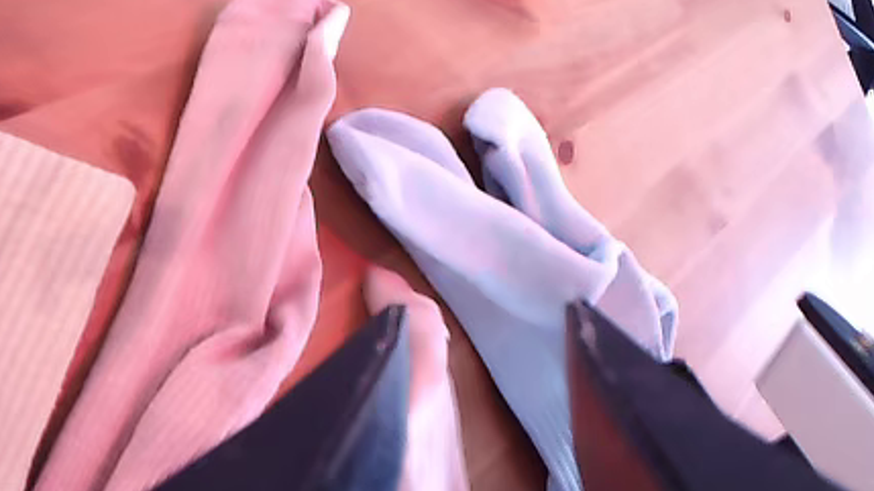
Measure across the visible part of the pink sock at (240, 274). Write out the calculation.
True span ≈ 5.4 cm
Opposite edges: (146, 238), (317, 304)
Span in pixels = √((317 - 146)² + (304 - 238)²) = 183 px
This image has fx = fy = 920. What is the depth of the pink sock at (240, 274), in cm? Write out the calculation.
Distance = focal length × true span / span in pixels = 920 × 5.4 / 183 = 27.1 cm
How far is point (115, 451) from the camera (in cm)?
24.7
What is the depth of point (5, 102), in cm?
26.3
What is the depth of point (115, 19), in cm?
29.2
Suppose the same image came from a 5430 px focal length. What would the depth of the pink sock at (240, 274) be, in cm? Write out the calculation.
Distance = focal length × true span / span in pixels = 5430 × 5.4 / 183 = 160.2 cm
